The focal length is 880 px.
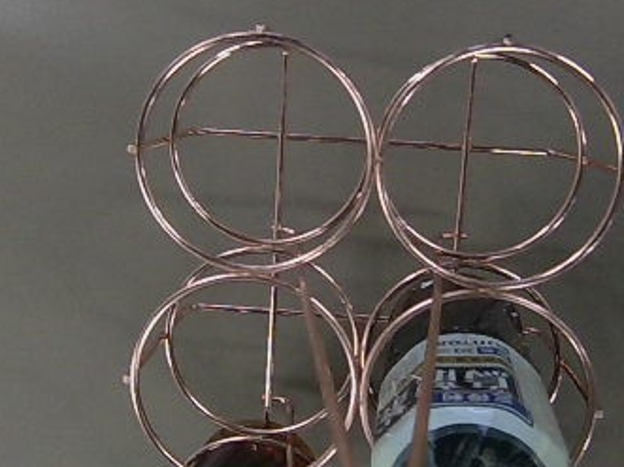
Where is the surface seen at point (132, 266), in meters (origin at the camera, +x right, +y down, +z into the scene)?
(-0.105, 0.019, 0.512)

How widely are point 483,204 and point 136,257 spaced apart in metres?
0.202

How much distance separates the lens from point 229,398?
505 millimetres

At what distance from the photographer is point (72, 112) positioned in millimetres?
517

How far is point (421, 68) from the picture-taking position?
0.502 m

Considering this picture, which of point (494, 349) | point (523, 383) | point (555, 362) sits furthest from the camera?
point (555, 362)

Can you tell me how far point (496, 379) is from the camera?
0.310 metres

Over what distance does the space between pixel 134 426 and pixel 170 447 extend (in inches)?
0.96

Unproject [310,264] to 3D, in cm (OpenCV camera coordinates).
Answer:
(-0.1, 1.8, 49.9)

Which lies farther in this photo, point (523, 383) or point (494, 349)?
point (494, 349)

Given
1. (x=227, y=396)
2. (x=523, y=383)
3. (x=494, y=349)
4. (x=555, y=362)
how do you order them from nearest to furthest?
(x=523, y=383), (x=494, y=349), (x=555, y=362), (x=227, y=396)

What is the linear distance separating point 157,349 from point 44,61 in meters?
0.184

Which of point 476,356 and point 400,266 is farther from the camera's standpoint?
point 400,266

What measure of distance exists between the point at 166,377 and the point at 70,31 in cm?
21.3

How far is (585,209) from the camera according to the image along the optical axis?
1.619 feet

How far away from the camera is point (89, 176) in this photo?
516 mm

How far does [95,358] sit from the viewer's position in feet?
1.680

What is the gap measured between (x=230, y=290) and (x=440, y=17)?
19.7 centimetres

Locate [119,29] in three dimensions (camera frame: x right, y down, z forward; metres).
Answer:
(-0.113, -0.120, 0.517)

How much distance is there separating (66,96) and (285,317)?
0.603 feet

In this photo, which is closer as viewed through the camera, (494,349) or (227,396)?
(494,349)

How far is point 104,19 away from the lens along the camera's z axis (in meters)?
0.517

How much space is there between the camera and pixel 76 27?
51.9cm
